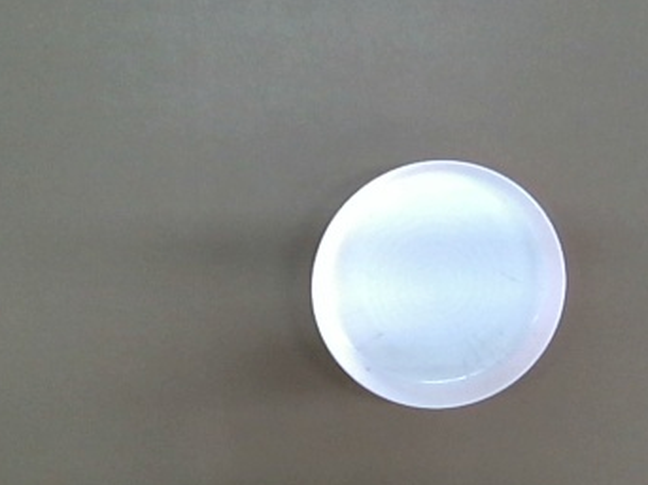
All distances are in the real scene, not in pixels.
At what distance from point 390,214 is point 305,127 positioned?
0.287 ft

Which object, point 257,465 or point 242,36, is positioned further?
point 257,465

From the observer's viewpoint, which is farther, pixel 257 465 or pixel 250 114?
pixel 257 465

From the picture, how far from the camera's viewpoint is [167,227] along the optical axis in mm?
544

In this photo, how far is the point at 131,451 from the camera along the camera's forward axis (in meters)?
0.57

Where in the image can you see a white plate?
[437,284]

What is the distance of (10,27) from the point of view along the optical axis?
522 mm

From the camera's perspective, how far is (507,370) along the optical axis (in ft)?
1.79

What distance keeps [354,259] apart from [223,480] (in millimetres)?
207

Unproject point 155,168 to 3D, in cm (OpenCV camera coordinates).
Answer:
(-12.1, -5.3, 53.7)

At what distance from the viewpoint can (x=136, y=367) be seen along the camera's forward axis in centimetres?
56.2

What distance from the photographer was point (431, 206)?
532 millimetres

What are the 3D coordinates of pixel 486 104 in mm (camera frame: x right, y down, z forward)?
(117, -99, 525)

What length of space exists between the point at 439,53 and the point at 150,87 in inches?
8.10

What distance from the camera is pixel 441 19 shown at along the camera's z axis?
51.6cm

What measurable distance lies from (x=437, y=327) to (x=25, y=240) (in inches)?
12.26

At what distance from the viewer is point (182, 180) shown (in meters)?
0.54
